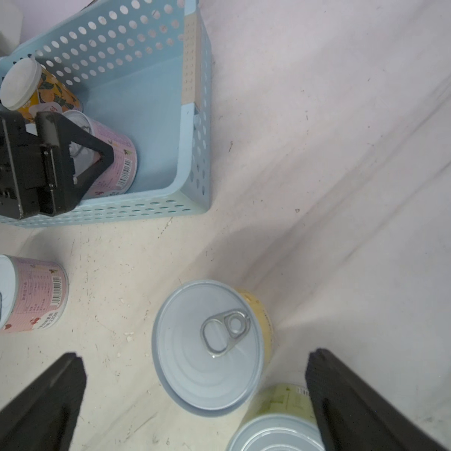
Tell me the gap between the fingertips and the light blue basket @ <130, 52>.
Approx. 336 mm.
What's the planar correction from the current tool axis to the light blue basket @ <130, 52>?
80 mm left / 122 mm up.
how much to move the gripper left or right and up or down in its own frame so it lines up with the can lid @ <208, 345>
9 mm right / 51 mm down.
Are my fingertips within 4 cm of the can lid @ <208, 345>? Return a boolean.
False
